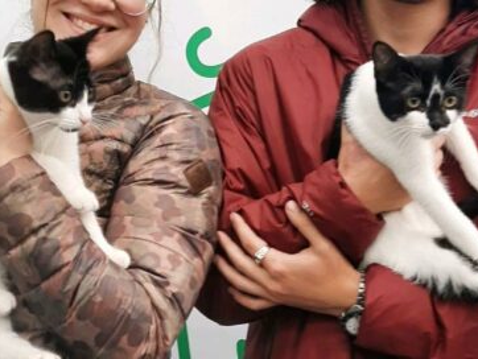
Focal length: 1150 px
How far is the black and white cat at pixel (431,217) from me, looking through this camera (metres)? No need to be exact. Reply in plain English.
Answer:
The camera is 1.3 m from the black and white cat at pixel (431,217).
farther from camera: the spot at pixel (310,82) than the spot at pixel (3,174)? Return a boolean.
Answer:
True
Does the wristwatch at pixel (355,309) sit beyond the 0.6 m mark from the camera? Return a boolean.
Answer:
True
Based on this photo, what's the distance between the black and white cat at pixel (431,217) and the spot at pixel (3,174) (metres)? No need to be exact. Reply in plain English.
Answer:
~0.5 m
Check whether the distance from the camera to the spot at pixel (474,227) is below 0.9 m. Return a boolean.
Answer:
False
